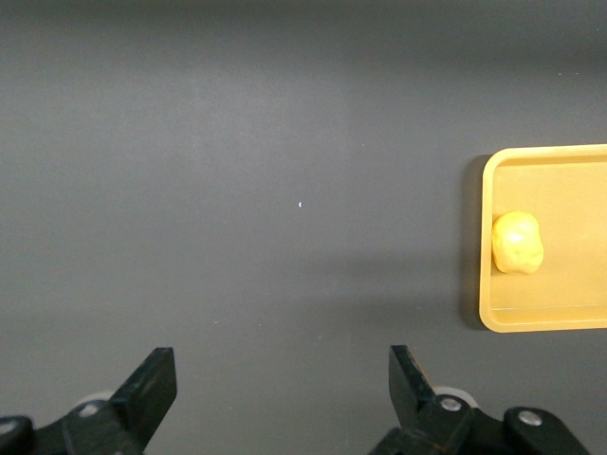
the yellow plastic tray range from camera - 52.8cm
